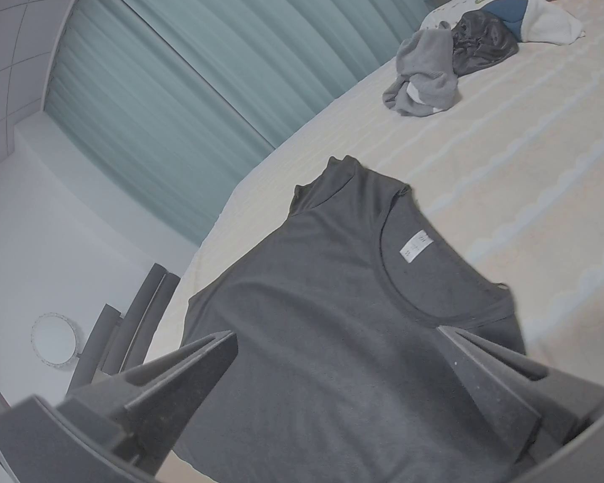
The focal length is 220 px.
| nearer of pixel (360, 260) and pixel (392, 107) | Pixel (360, 260) |
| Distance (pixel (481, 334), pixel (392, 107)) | 0.506 m |
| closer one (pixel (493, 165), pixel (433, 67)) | Pixel (493, 165) |
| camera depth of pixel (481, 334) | 0.115 m |
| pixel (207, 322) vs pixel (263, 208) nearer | Pixel (207, 322) |
